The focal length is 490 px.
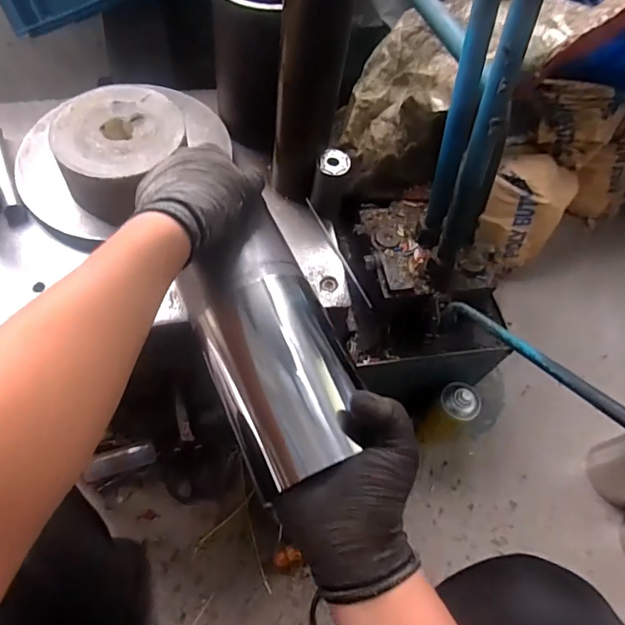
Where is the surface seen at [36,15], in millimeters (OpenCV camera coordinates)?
(-378, -407, 635)

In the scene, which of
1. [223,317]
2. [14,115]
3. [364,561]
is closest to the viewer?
[364,561]

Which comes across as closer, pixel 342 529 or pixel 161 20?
pixel 342 529

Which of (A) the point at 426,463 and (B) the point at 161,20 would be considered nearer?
(B) the point at 161,20

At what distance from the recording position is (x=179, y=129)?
1.752 feet

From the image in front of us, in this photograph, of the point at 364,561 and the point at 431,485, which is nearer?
the point at 364,561

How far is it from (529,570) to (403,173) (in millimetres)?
555

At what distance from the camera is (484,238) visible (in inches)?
42.81

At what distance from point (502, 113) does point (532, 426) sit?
0.660 meters

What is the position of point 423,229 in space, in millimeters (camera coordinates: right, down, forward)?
(147, -112, 687)

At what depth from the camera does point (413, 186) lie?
0.773 meters

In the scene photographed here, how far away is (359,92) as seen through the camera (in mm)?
748

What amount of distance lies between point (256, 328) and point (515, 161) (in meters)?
0.829

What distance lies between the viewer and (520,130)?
103.9 cm

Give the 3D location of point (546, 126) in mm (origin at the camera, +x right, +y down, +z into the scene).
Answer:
(450, -364, 1021)

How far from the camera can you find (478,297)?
2.489 ft

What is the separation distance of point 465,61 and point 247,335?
1.205 feet

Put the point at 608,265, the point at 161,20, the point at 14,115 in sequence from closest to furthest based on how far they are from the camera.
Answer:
the point at 14,115, the point at 161,20, the point at 608,265

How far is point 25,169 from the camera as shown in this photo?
1.865 ft

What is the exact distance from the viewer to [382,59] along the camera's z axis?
74.3cm

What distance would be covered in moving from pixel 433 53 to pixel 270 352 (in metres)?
0.564

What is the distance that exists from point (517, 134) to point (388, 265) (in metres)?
0.558

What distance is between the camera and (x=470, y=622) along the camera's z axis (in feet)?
1.452
